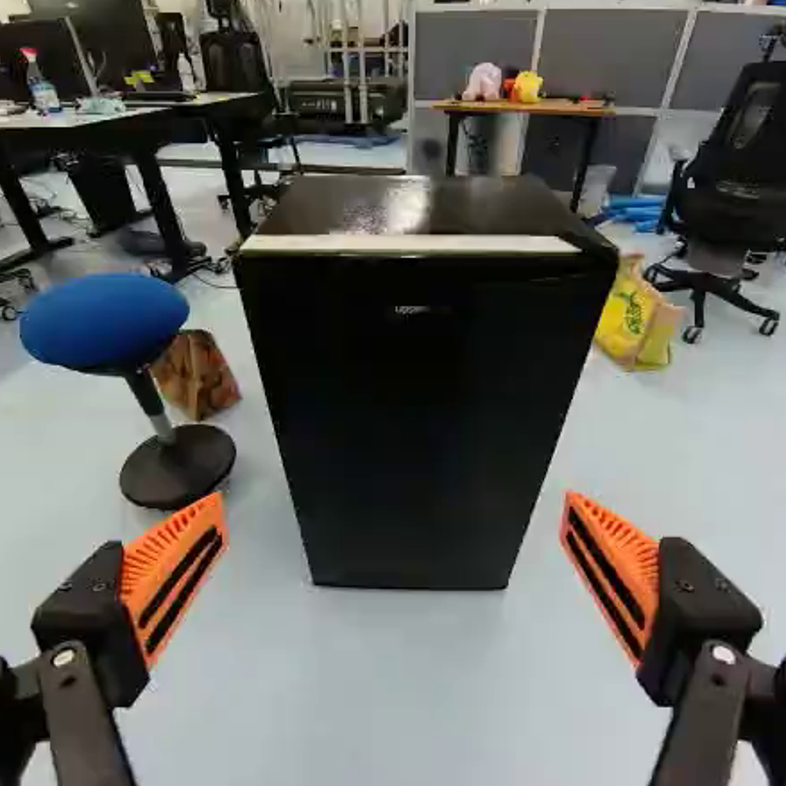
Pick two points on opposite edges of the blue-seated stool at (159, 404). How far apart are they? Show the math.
Real span ≈ 58.5 cm
Endpoints: (75, 280), (215, 487)
Span in pixels = √((215 − 75)² + (487 − 280)²) = 250 px
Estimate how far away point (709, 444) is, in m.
1.348
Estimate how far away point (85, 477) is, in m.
1.275
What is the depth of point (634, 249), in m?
2.540
